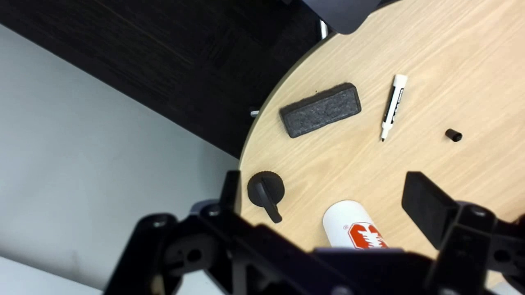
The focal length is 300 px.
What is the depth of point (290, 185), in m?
0.57
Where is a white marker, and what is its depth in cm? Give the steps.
Location: (400, 79)
Endpoints: (383, 141), (402, 74)
Span in the image = √((402 - 383)² + (141 - 74)²) = 70 px
Actual span ≈ 11.6 cm
Distance from the camera = focal length · actual span / span in the image = 300 · 11.6 / 70 = 49.7 cm
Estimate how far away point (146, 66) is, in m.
1.18
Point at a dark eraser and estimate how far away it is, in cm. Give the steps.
Location: (334, 105)
Endpoints: (284, 124), (358, 95)
Span in the image = √((358 - 284)² + (124 - 95)²) = 79 px
Actual span ≈ 12.4 cm
Distance from the camera = focal length · actual span / span in the image = 300 · 12.4 / 79 = 47.1 cm
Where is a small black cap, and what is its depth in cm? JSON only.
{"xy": [453, 134], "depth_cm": 53.7}
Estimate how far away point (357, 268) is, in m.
0.09
